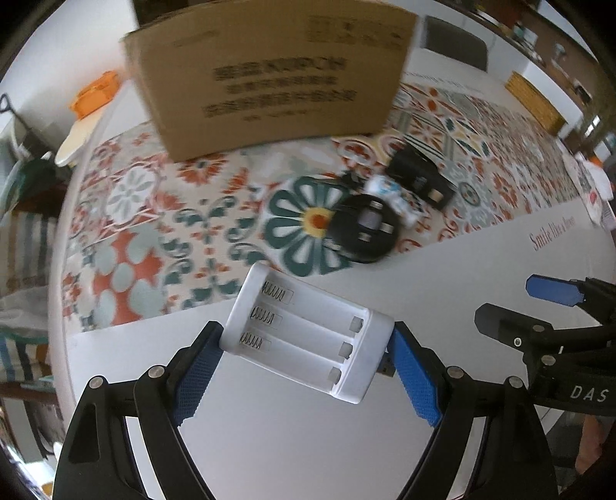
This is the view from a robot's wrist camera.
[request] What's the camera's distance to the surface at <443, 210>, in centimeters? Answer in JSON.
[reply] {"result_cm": 20.2}
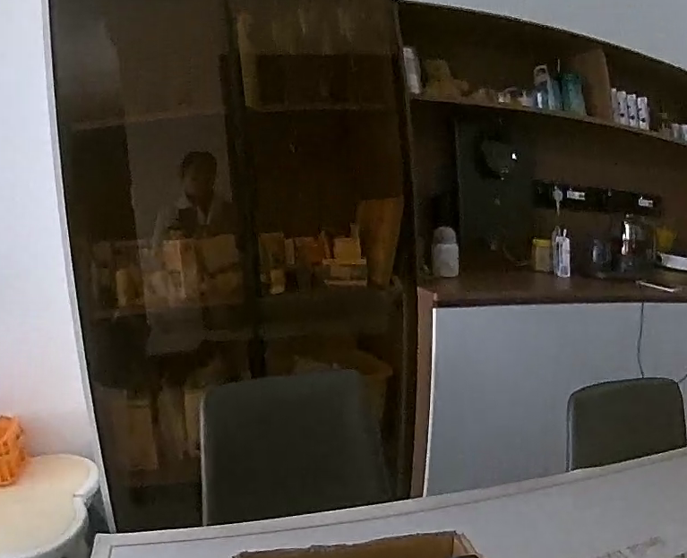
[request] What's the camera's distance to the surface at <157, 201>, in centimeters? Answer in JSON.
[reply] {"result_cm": 127.0}
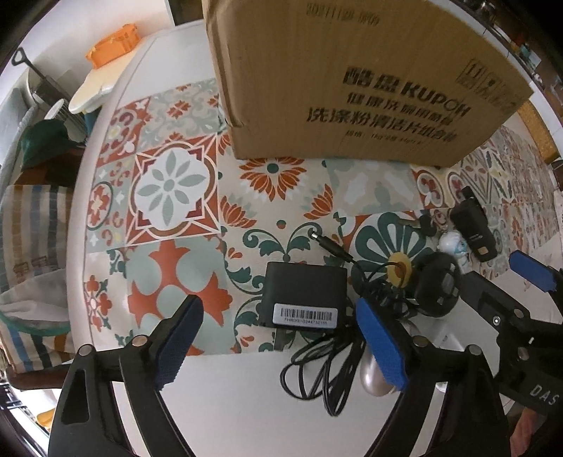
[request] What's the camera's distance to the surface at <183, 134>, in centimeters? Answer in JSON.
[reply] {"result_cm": 18.0}
